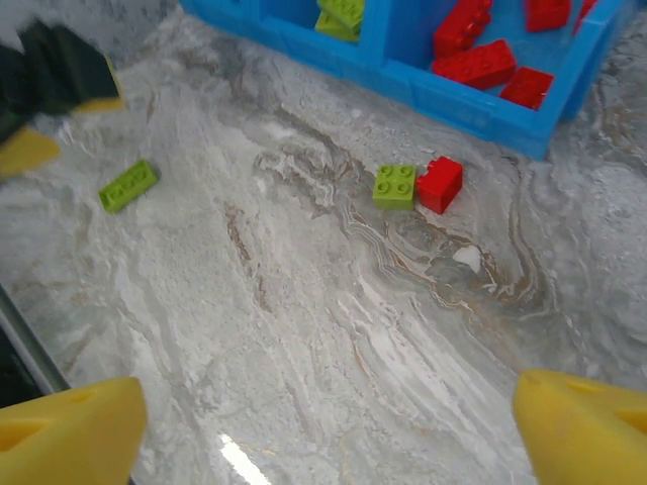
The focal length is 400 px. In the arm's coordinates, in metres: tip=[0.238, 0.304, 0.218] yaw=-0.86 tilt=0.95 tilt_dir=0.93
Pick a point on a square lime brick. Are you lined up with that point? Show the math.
Square lime brick: pixel (395, 186)
Going straight down, the gripper lands at: (417, 423)
Gap right in the picture: about 0.006 m (measured parallel to the ground, though from here the point appears left of the landing spot)
Gap up in the picture: about 0.173 m
Picture right, in the arm's axes = (cos(yaw), sin(yaw)) = (cos(-0.86), sin(-0.86)) = (0.652, -0.758)
Picture up, in the arm's axes = (-sin(yaw), cos(yaw)) = (0.758, 0.652)
Move = gap right * picture right + gap up * picture up = 0.006 * (0.652, -0.758) + 0.173 * (0.758, 0.652) = (0.135, 0.108) m
New position = tip + move = (0.238, 0.304) + (0.135, 0.108) = (0.373, 0.412) m
Distance to move = sqrt(0.135^2 + 0.108^2) = 0.173 m
Lined up (within 0.02 m)? 0.173 >= 0.02, so no
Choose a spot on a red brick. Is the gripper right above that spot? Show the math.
Red brick: pixel (440, 183)
Going straight down, the gripper lands at: (417, 423)
Gap right in the picture: about 0.040 m
Gap up in the picture: about 0.161 m
Picture right, in the arm's axes = (cos(yaw), sin(yaw)) = (cos(-0.86), sin(-0.86)) = (0.652, -0.758)
Picture up, in the arm's axes = (-sin(yaw), cos(yaw)) = (0.758, 0.652)
Move = gap right * picture right + gap up * picture up = 0.040 * (0.652, -0.758) + 0.161 * (0.758, 0.652) = (0.148, 0.075) m
New position = tip + move = (0.238, 0.304) + (0.148, 0.075) = (0.386, 0.379) m
Distance to move = sqrt(0.148^2 + 0.075^2) = 0.166 m
Lined up (within 0.02 m)? 0.166 >= 0.02, so no
